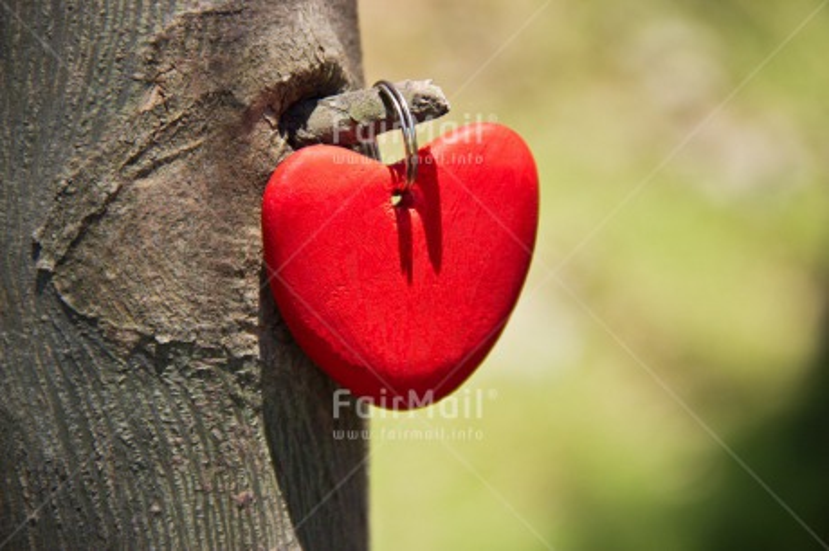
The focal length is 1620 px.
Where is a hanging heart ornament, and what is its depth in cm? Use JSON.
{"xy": [402, 258], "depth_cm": 27.8}
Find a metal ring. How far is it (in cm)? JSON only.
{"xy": [404, 128], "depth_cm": 26.8}
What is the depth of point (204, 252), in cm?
26.1
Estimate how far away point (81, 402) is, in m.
0.262
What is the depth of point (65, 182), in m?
0.256
